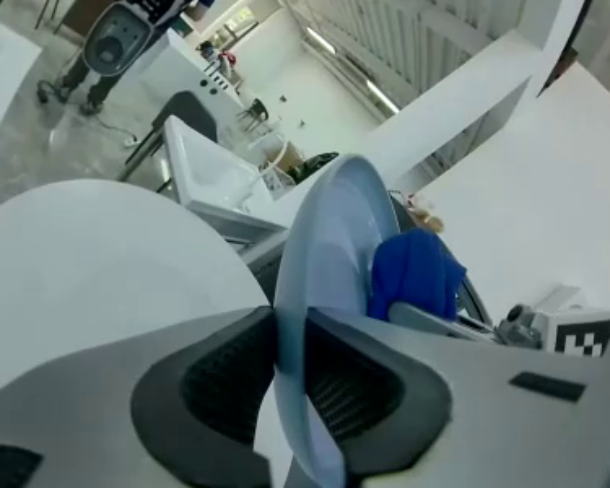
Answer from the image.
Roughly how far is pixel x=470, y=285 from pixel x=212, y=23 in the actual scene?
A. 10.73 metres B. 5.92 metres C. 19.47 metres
B
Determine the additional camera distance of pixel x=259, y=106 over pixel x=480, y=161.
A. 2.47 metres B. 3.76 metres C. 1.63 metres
A
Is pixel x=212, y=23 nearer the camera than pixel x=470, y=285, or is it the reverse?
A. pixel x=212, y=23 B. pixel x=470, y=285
B
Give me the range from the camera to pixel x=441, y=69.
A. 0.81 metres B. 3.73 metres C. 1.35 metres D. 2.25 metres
D
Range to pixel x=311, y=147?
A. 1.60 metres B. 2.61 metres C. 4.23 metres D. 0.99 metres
C
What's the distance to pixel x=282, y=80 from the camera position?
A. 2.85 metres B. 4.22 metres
B
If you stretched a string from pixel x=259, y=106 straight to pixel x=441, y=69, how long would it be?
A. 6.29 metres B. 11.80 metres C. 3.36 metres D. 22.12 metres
C
